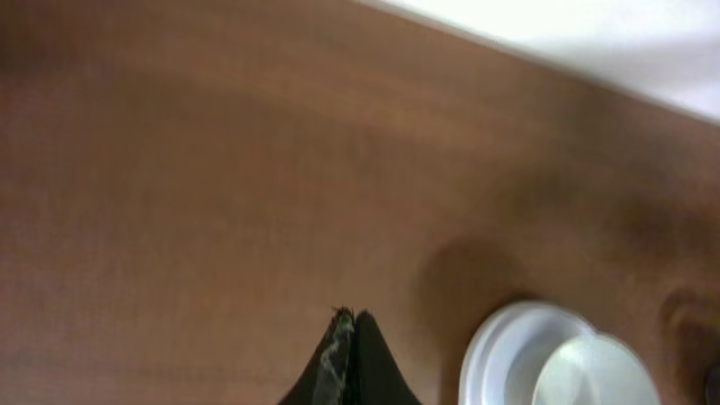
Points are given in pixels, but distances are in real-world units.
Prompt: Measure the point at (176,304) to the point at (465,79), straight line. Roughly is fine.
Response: 37 cm

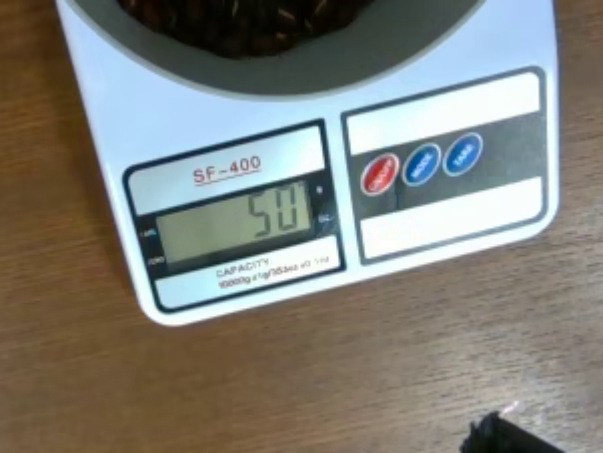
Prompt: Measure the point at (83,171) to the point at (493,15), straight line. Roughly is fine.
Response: 15 cm

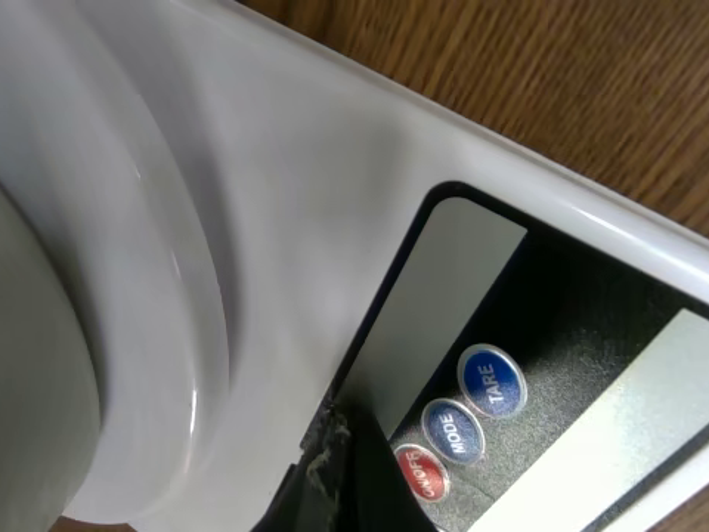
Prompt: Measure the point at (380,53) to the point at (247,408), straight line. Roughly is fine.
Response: 8 cm

